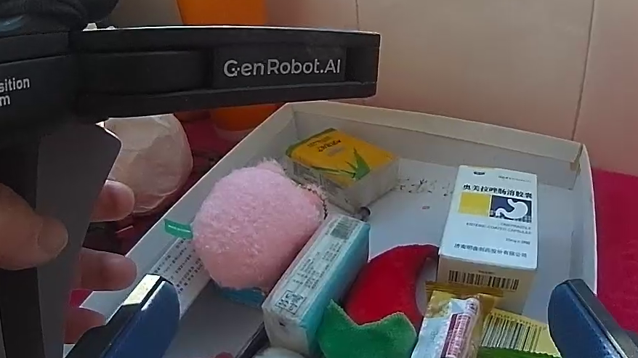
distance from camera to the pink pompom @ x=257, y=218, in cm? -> 22.3 centimeters
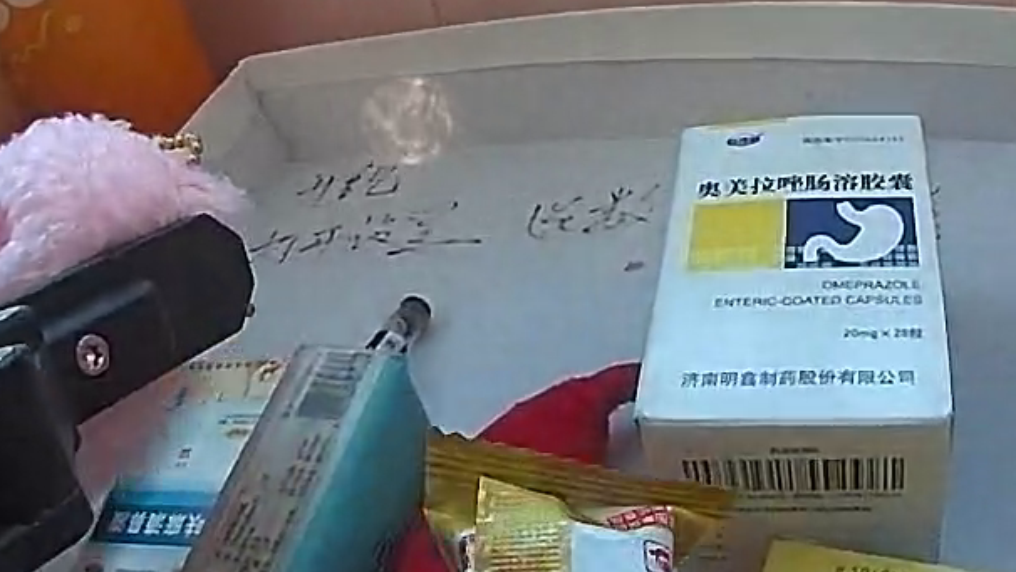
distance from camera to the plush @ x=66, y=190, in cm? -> 13.4 centimeters
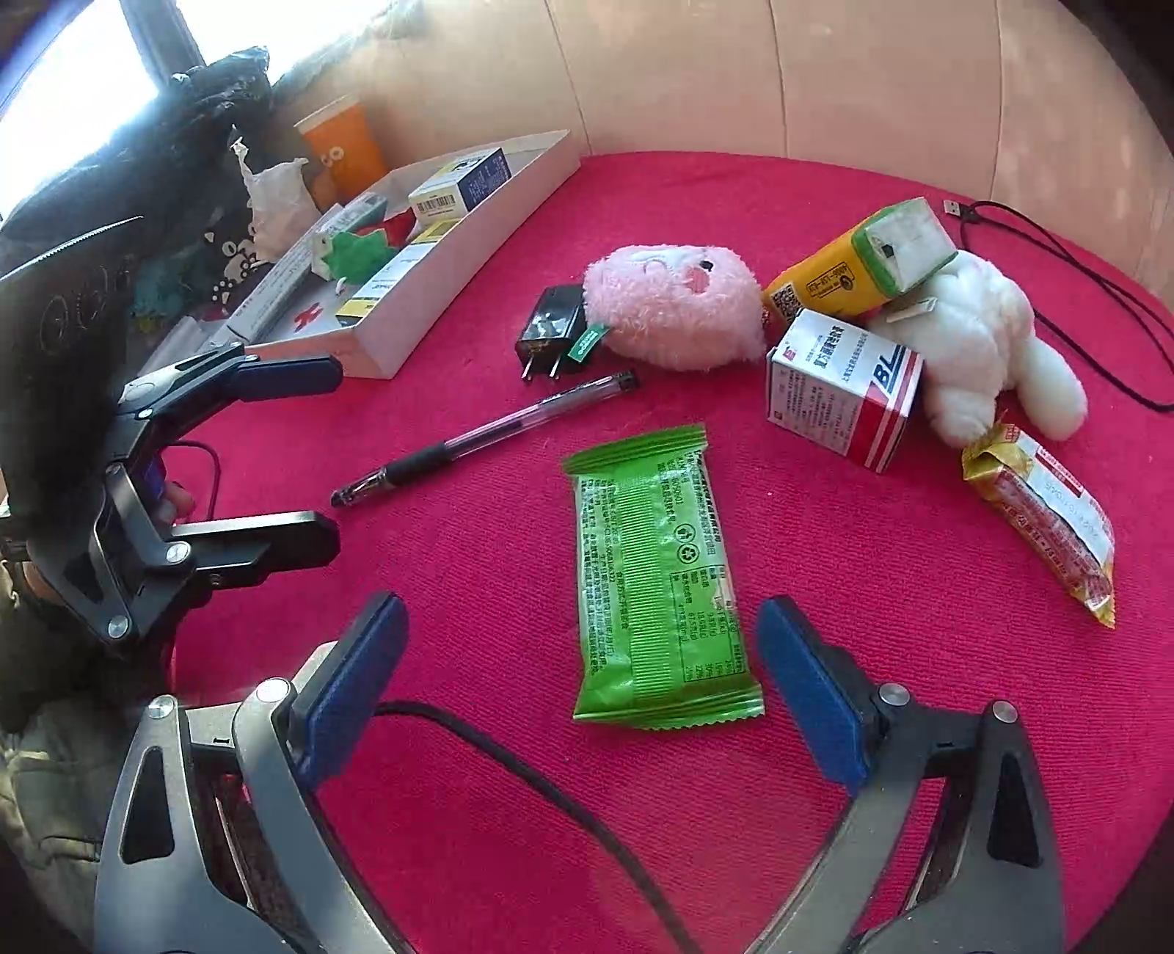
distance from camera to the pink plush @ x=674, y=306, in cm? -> 15.1 centimeters
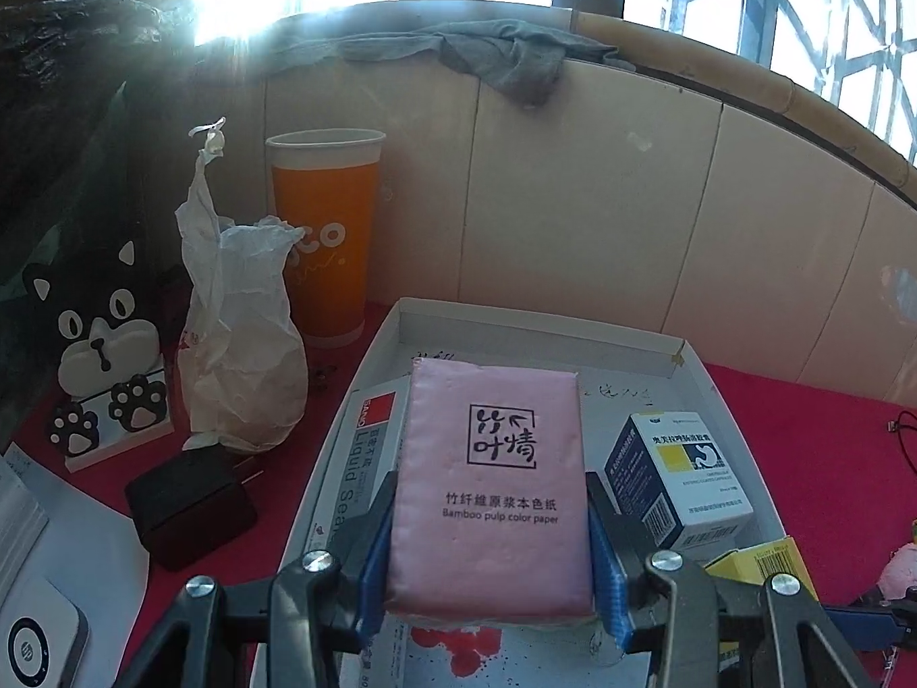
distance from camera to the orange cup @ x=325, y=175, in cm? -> 23.3 centimeters
